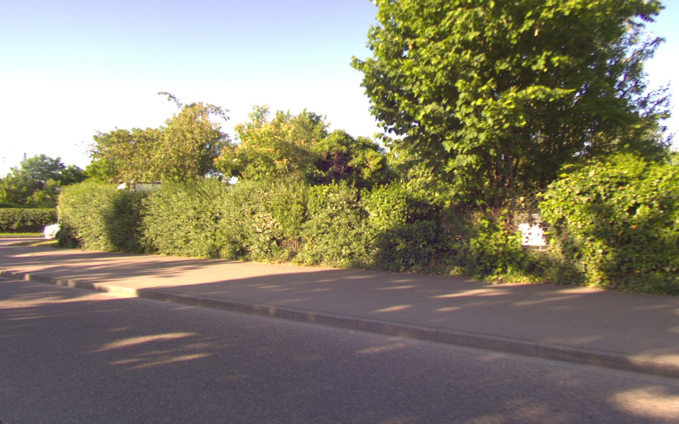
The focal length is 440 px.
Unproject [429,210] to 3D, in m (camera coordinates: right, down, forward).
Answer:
(1.96, -0.04, 9.48)

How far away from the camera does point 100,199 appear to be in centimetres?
1454

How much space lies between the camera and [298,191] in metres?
10.7

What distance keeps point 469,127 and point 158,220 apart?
9.68 metres

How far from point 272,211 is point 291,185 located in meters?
0.79

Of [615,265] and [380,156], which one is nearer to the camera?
[615,265]

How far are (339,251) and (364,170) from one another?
4.61 m

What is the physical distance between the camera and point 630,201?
22.9ft

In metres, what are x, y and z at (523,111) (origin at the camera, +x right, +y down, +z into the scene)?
(2.75, -1.46, 6.50)

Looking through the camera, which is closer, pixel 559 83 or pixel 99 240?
pixel 559 83

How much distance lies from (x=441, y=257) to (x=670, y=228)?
373cm

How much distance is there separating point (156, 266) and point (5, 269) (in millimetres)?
4069

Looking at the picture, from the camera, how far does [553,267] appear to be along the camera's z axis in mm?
7671

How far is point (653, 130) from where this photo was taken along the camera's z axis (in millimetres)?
8832

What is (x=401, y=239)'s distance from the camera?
372 inches

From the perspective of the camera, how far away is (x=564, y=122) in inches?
364

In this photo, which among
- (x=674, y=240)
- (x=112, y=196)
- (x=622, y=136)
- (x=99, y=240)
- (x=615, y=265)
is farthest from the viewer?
(x=99, y=240)

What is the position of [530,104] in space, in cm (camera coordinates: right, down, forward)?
(308, -169, 706)

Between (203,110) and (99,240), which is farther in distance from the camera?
(99,240)

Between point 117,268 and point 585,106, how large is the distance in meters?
10.2

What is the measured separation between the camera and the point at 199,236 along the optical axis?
12380 mm

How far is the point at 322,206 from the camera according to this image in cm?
1031

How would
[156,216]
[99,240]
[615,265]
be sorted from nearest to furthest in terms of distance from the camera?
[615,265]
[156,216]
[99,240]
